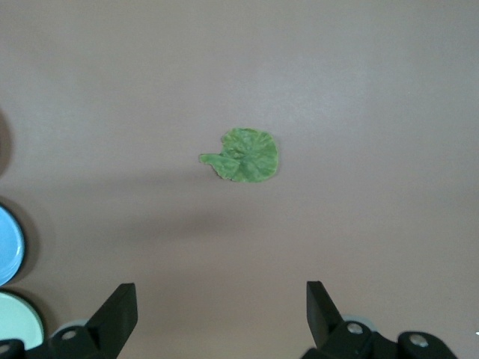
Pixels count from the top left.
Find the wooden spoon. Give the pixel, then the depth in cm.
I don't see the wooden spoon anywhere in the frame.
